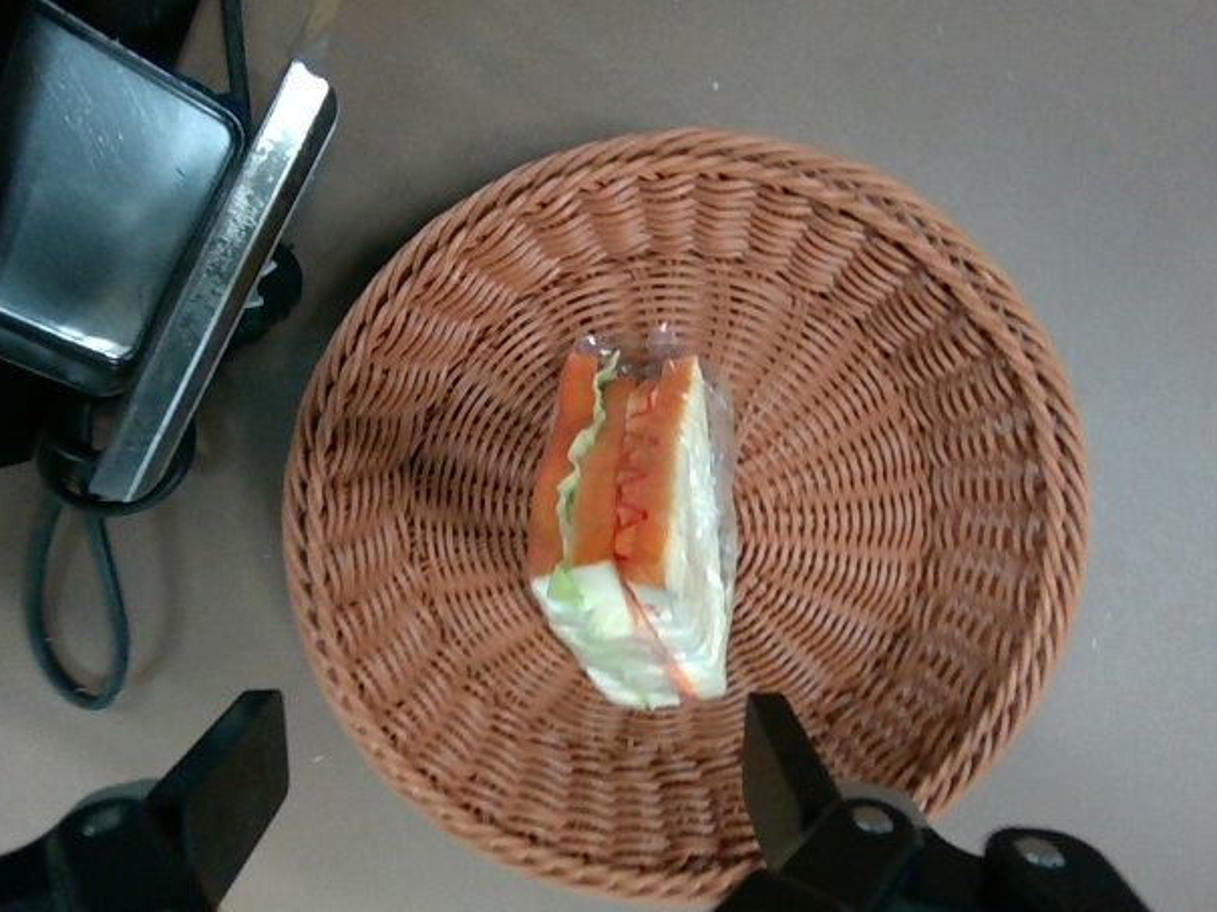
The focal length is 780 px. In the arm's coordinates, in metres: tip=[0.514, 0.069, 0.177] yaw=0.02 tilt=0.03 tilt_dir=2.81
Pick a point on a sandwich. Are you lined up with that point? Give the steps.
Sandwich: pixel (634, 526)
Spot straight below the gripper: (538, 616)
Offset right in the image: about 0.026 m
Offset up in the image: about 0.024 m
Image right, in the arm's axes = (cos(yaw), sin(yaw)) = (cos(0.02), sin(0.02)) = (1.000, 0.020)
Image up, in the arm's axes = (-sin(yaw), cos(yaw)) = (-0.020, 1.000)
Move = offset right * image right + offset up * image up = 0.026 * (1.000, 0.020) + 0.024 * (-0.020, 1.000) = (0.026, 0.025) m
Goal = tip + move = (0.514, 0.069) + (0.026, 0.025) = (0.540, 0.094) m
Length of the move = sqrt(0.026^2 + 0.025^2) = 0.036 m
Lined up (within 0.02 m)? 0.036 >= 0.02, so no
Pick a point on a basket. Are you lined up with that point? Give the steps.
Basket: pixel (898, 363)
Spot straight below the gripper: (538, 616)
Offset right in the image: about 0.137 m
Offset up in the image: about 0.063 m
Image right, in the arm's axes = (cos(yaw), sin(yaw)) = (cos(0.02), sin(0.02)) = (1.000, 0.020)
Image up, in the arm's axes = (-sin(yaw), cos(yaw)) = (-0.020, 1.000)
Move = offset right * image right + offset up * image up = 0.137 * (1.000, 0.020) + 0.063 * (-0.020, 1.000) = (0.136, 0.066) m
Goal = tip + move = (0.514, 0.069) + (0.136, 0.066) = (0.650, 0.135) m
Length of the move = sqrt(0.136^2 + 0.066^2) = 0.151 m
Lined up (within 0.02 m)? 0.151 >= 0.02, so no
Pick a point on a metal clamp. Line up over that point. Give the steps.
Metal clamp: pixel (210, 286)
Spot straight below the gripper: (538, 616)
Offset right in the image: about -0.104 m
Offset up in the image: about 0.093 m
Image right, in the arm's axes = (cos(yaw), sin(yaw)) = (cos(0.02), sin(0.02)) = (1.000, 0.020)
Image up, in the arm's axes = (-sin(yaw), cos(yaw)) = (-0.020, 1.000)
Move = offset right * image right + offset up * image up = -0.104 * (1.000, 0.020) + 0.093 * (-0.020, 1.000) = (-0.106, 0.091) m
Goal = tip + move = (0.514, 0.069) + (-0.106, 0.091) = (0.408, 0.160) m
Length of the move = sqrt((-0.106)^2 + 0.091^2) = 0.140 m
Lined up already (within 0.02 m)? 0.140 >= 0.02, so no
